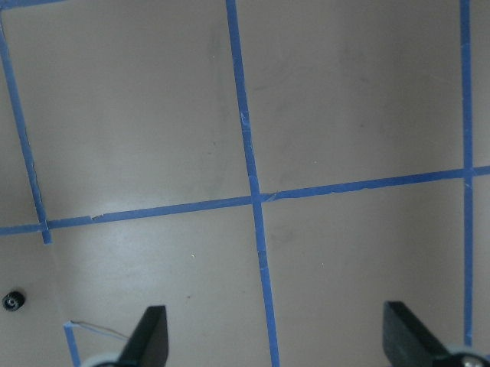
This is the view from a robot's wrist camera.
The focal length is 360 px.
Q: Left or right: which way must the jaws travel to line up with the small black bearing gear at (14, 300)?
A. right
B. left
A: B
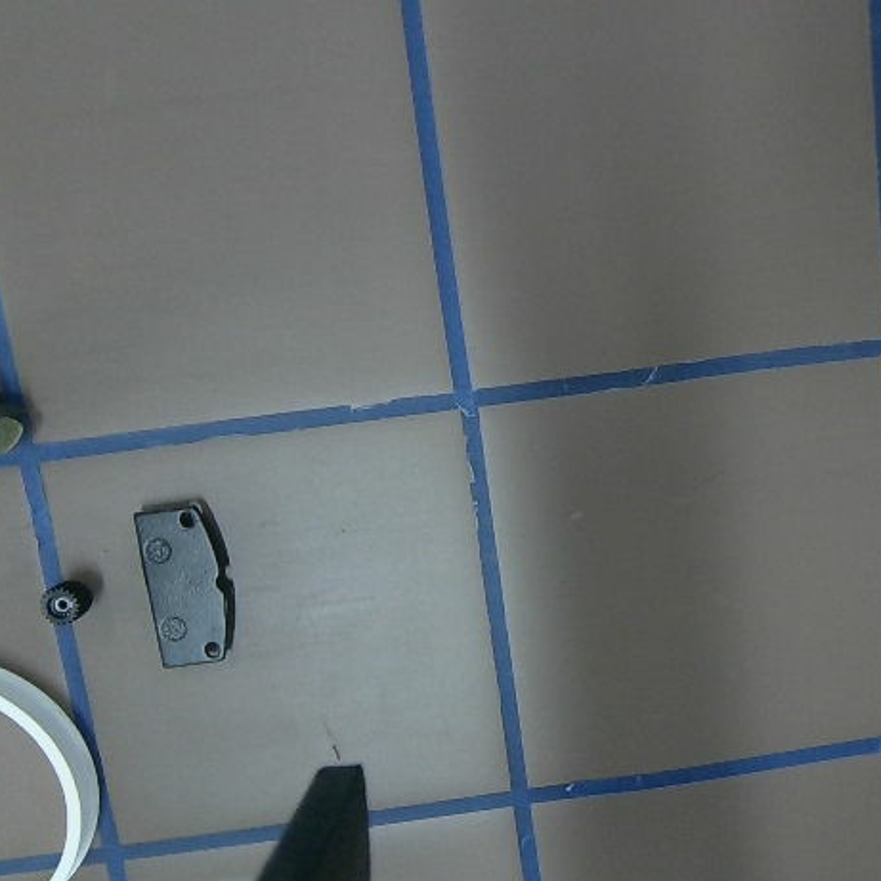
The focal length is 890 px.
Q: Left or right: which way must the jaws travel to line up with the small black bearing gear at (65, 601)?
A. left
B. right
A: A
